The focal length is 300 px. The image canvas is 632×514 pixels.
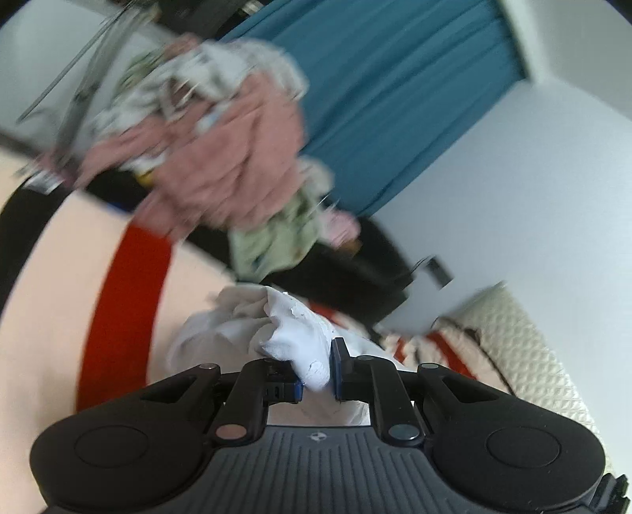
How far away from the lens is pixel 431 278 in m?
1.543

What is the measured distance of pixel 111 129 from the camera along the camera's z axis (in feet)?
2.257

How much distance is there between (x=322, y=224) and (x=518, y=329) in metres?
0.984

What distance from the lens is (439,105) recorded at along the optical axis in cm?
148.0

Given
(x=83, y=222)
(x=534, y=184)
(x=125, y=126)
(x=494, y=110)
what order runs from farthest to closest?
(x=494, y=110) > (x=534, y=184) > (x=125, y=126) > (x=83, y=222)

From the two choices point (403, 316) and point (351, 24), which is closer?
point (351, 24)

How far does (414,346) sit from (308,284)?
0.479 metres

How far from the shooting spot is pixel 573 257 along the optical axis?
3.331 feet

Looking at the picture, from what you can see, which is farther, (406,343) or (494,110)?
(494,110)

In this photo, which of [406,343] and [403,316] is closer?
[406,343]

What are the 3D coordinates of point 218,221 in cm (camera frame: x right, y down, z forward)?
(-34.9, -18.9, 94.8)

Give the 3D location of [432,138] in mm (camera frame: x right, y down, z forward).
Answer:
(721, -892, 1654)

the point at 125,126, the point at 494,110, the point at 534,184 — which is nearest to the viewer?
the point at 125,126

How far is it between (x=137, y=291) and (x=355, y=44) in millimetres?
1459

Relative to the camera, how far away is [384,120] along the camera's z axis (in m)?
1.483

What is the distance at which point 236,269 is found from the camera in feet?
3.415

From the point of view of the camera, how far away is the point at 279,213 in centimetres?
113.1

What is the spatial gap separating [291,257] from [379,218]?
100.5 cm

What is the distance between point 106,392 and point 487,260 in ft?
5.141

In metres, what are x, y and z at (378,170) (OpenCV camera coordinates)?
(0.359, -0.664, 1.728)

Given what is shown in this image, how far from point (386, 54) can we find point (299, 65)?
1.561 ft

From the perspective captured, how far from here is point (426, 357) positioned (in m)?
1.036

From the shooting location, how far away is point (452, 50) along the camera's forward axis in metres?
1.206
